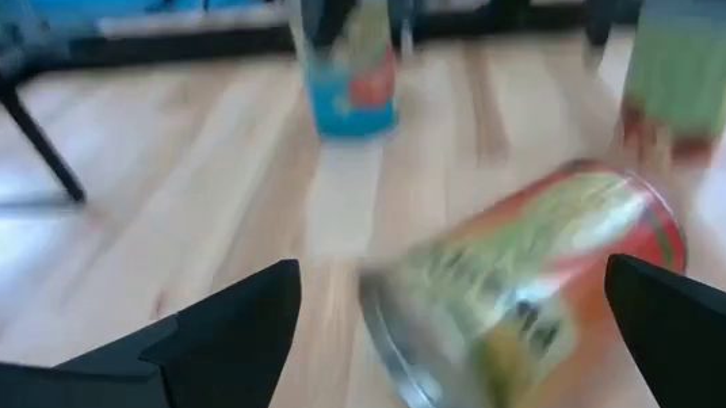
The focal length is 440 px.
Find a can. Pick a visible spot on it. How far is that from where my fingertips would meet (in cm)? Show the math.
Where the fingertips would meet: at (452, 276), depth ≈ 11.0 cm
Can: at (486, 315), depth ≈ 11.7 cm
Forward = object depth - fingertip depth = 11.7 - 11.0 = 0.7 cm
Right of the fingertips ≈ 1.0 cm
Down from the fingertips ≈ 1.2 cm
Distance = √(forward² + right² + down²) = √(0.7² + 1.0² + 1.2²) = 1.7 cm
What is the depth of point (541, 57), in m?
0.416
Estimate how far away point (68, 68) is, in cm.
49.0
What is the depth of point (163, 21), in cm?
57.5
